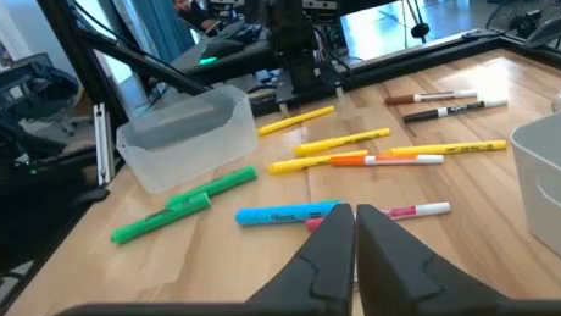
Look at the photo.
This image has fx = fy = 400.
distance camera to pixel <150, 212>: 53.3 cm
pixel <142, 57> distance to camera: 73.5 cm
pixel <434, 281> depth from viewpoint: 6.3 cm
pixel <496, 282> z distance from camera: 26.7 cm
